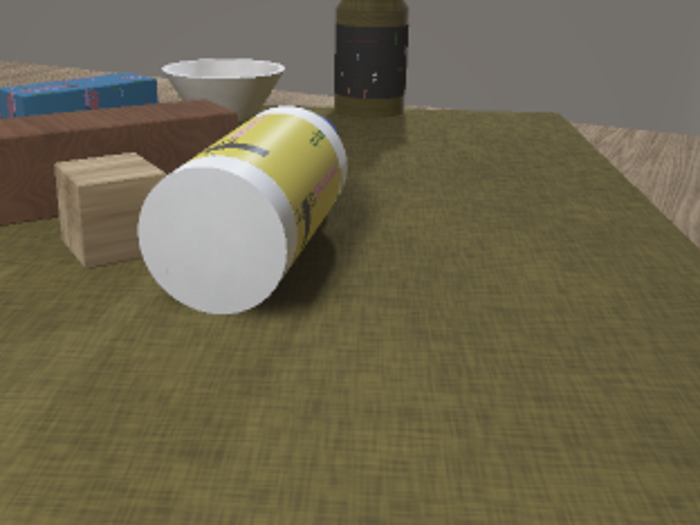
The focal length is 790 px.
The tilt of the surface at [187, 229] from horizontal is 90 deg.
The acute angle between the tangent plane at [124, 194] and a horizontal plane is 90 deg.
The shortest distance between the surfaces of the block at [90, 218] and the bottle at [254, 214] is 0.4 in.
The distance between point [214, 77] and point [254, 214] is 12.4 in.
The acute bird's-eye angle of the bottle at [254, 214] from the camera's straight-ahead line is 11 deg.
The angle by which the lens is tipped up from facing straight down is 67 deg.
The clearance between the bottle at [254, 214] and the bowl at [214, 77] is 6.1 in.
